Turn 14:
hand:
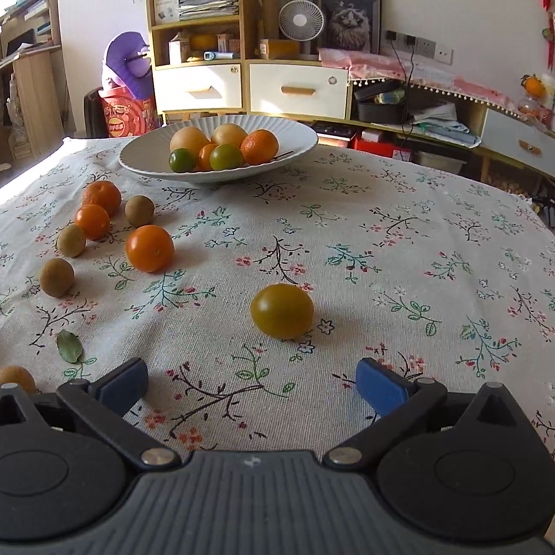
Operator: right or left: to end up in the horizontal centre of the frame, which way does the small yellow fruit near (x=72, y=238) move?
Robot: right
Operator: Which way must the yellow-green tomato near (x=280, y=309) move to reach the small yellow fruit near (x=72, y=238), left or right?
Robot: left
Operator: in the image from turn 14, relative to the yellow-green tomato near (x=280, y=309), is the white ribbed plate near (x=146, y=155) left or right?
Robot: left
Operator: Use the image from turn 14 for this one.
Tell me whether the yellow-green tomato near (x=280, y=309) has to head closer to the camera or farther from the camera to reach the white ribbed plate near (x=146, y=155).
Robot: farther
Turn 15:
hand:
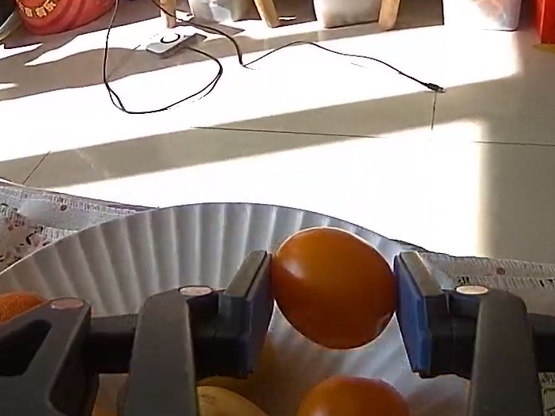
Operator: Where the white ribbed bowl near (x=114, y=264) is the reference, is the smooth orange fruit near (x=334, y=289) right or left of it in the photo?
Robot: right
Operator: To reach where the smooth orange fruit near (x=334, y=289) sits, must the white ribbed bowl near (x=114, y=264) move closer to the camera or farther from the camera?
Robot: closer
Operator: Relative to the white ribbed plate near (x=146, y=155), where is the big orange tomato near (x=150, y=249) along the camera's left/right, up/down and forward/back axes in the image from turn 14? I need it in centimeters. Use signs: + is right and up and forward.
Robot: (5.0, -12.0, -11.5)
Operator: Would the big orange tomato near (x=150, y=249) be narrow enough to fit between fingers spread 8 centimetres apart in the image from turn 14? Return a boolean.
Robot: True
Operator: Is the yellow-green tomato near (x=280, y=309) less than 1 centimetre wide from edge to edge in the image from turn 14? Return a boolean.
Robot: False
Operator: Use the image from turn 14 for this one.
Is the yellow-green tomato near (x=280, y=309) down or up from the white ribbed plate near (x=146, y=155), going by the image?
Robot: down
